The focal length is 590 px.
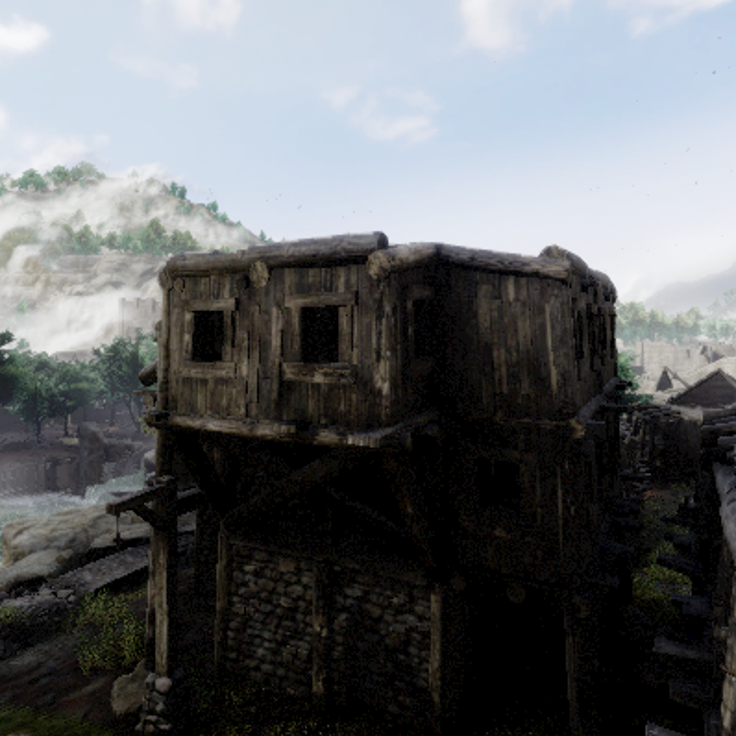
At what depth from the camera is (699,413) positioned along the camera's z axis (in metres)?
51.0

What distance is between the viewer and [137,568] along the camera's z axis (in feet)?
75.6

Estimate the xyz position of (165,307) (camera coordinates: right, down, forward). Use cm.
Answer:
(-388, -117, 1097)

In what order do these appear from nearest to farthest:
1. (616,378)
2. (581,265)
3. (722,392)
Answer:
1. (581,265)
2. (616,378)
3. (722,392)

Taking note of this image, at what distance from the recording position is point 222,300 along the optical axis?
10.3 meters

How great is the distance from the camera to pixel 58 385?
60.0 m

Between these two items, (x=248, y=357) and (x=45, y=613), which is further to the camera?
(x=45, y=613)

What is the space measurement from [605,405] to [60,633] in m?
16.4

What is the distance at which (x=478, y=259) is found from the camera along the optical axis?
35.2 ft

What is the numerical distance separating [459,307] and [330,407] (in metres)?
3.23

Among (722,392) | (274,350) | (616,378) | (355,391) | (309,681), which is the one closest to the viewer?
(355,391)

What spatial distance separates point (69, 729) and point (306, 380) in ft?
27.4

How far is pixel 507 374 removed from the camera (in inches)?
416

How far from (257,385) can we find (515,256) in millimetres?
5025

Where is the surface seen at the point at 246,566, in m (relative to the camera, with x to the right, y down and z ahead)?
(-2.65, 4.22, 12.89)

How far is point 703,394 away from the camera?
56.8m

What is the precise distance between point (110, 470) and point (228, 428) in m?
53.0

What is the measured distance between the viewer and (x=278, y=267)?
388 inches

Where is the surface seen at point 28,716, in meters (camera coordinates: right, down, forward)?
(-6.85, 6.95, 11.92)

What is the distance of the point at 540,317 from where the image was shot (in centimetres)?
1031

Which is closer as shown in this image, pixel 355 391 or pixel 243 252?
pixel 355 391

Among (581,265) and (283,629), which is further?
(283,629)

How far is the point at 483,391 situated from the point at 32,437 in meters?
66.8
